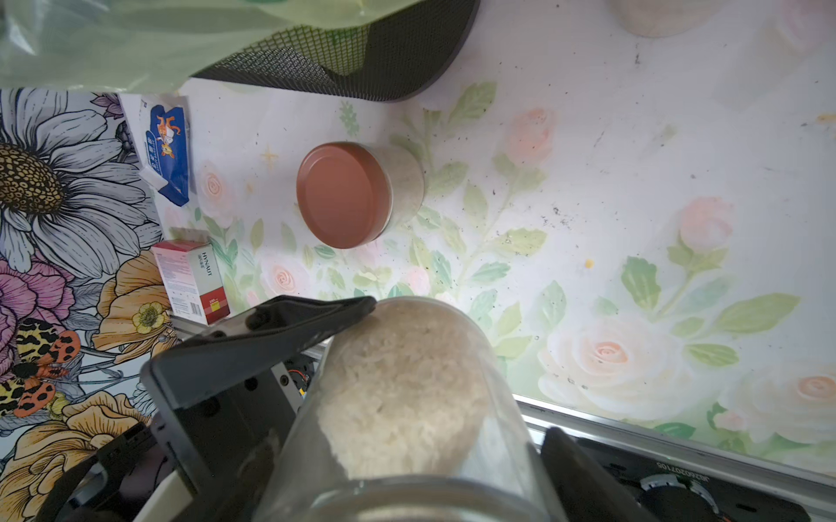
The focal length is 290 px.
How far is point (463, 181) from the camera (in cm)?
31.1
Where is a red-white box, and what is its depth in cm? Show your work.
Pixel: (187, 263)
Edges: (165, 289), (219, 272)
Apparent span = √((219 − 165)² + (289 − 272)²) = 57 px
Physical span ≈ 10.4 cm
Distance = focal length × physical span / apparent span = 290 × 10.4 / 57 = 52.9 cm
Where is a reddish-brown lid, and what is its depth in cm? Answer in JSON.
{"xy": [344, 196], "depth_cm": 24.0}
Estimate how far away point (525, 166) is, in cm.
28.4
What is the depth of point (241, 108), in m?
0.392
